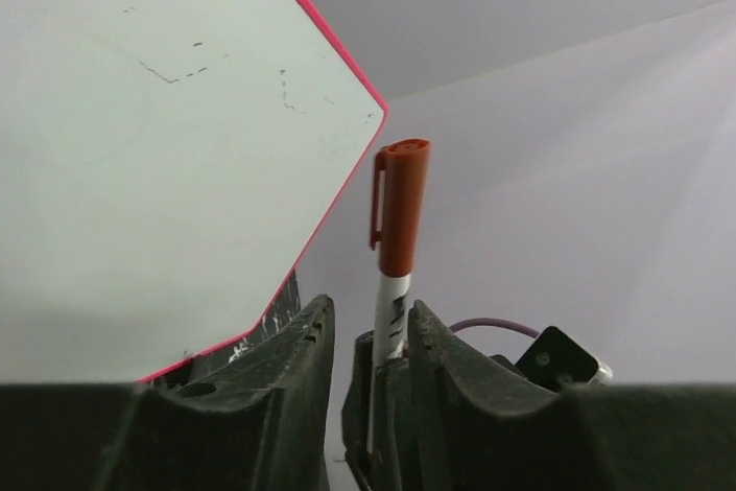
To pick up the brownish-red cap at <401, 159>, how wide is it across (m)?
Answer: 0.014 metres
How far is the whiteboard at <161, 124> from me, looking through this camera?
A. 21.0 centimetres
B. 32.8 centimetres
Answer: A. 21.0 centimetres
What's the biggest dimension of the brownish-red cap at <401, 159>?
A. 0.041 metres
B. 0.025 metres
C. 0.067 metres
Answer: A. 0.041 metres
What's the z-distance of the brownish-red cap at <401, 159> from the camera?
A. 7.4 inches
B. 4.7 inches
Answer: B. 4.7 inches
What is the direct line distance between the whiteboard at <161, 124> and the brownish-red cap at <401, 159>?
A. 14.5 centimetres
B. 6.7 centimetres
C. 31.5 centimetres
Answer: A. 14.5 centimetres
